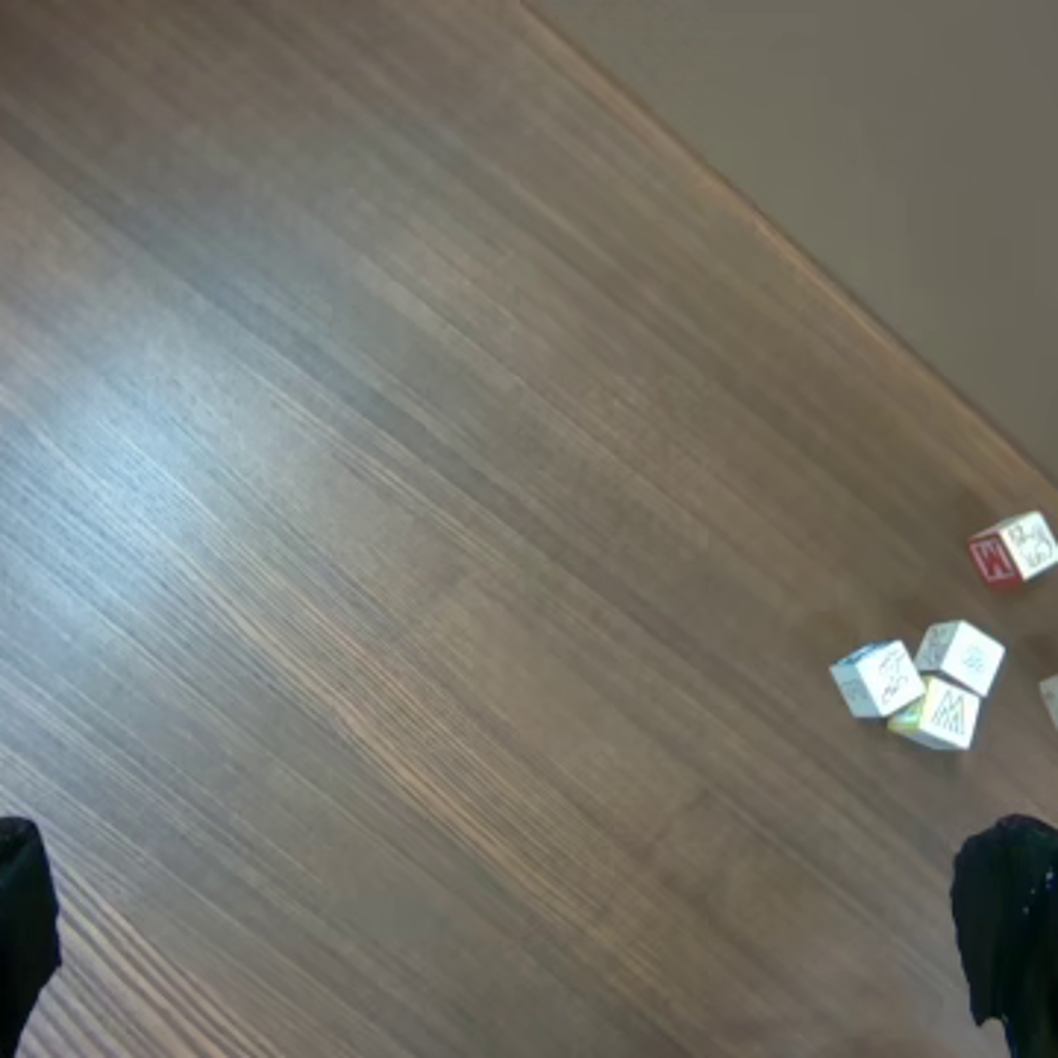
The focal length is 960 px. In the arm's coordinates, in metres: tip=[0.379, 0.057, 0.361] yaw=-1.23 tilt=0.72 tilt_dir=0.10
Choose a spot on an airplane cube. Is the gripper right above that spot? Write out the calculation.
Airplane cube: pixel (877, 674)
Where the gripper would land: (355, 782)
Error right in the image ≈ 0.261 m
Error up in the image ≈ 0.056 m
Image right, in the arm's axes = (cos(yaw), sin(yaw)) = (cos(-1.23), sin(-1.23)) = (0.334, -0.942)
Image up, in the arm's axes = (-sin(yaw), cos(yaw)) = (0.942, 0.334)
Move = error right · image right + error up · image up = 0.261 · (0.334, -0.942) + 0.056 · (0.942, 0.334) = (0.140, -0.227) m
Goal = tip + move = (0.379, 0.057) + (0.140, -0.227) = (0.519, -0.170) m
Length of the move = √(0.140² + (-0.227)²) = 0.267 m
Lined up (within 0.02 m)? 0.267 ≥ 0.02, so no
